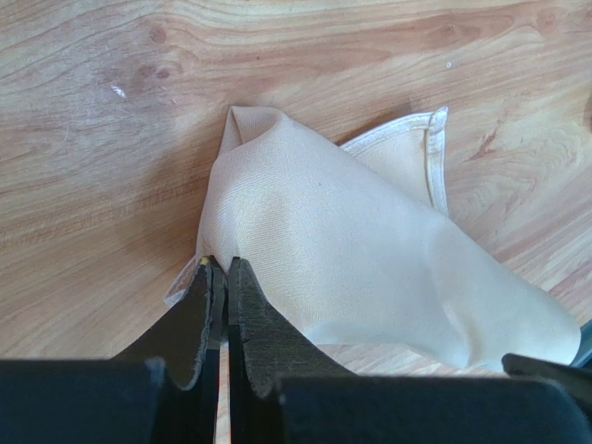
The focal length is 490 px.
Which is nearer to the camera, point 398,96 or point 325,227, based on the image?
point 325,227

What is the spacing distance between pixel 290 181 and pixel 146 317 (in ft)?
0.223

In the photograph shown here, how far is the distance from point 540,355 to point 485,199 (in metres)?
0.085

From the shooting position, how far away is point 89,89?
0.430ft

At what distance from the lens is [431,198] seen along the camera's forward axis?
0.248 metres

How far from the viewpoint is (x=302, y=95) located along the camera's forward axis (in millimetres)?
183

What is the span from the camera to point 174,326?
0.090 meters

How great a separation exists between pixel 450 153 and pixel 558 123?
109mm

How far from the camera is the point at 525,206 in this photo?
32.6 cm

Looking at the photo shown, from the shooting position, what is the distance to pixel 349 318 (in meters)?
0.183

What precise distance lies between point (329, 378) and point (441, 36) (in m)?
0.221

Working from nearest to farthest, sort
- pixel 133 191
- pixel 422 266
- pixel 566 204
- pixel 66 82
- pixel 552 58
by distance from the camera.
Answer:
pixel 66 82 < pixel 133 191 < pixel 422 266 < pixel 552 58 < pixel 566 204

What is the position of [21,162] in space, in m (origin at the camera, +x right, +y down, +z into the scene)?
(-0.075, -0.016, 0.125)

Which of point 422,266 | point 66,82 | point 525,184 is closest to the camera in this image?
point 66,82

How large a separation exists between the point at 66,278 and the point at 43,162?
0.037 metres

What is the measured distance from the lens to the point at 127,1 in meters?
0.131

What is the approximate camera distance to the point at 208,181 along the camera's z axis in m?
0.166

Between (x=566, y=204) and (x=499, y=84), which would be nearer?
(x=499, y=84)

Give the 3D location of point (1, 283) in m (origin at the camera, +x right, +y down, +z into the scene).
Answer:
(-0.084, 0.018, 0.130)

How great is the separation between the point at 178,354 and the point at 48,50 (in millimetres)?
93

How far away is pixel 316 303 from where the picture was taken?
0.563 ft

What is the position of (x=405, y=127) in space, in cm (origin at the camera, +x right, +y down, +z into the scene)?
(4.7, -4.2, 22.4)

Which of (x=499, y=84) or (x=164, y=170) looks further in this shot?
(x=499, y=84)
